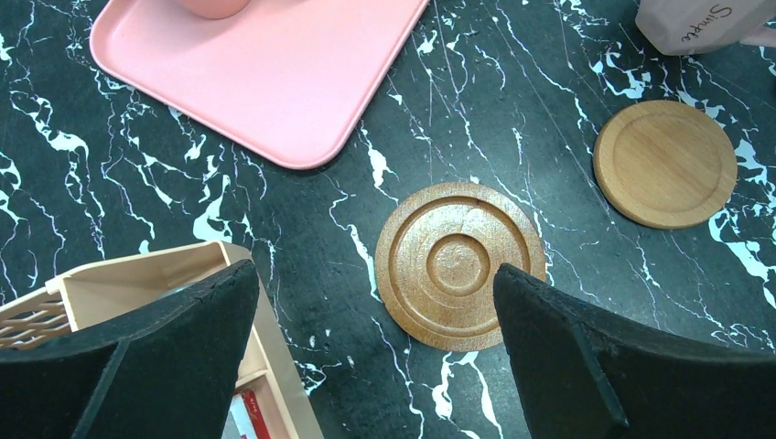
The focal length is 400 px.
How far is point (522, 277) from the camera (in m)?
0.124
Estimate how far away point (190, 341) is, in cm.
9.7
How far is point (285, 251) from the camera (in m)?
0.273
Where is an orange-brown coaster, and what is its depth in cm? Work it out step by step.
Location: (457, 230)
Opposite edges: (409, 333), (502, 194)
Size in pixels = √((502 - 409)² + (333 - 194)²) = 167 px
Actual size ≈ 10.8 cm
Distance from the camera = focal length · actual size / size in pixels = 400 · 10.8 / 167 = 25.9 cm
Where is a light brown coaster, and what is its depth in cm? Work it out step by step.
Location: (663, 157)
Opposite edges: (594, 164), (736, 164)
Size in pixels = 736 - 594 = 142 px
Actual size ≈ 9.2 cm
Distance from the camera = focal length · actual size / size in pixels = 400 · 9.2 / 142 = 25.9 cm
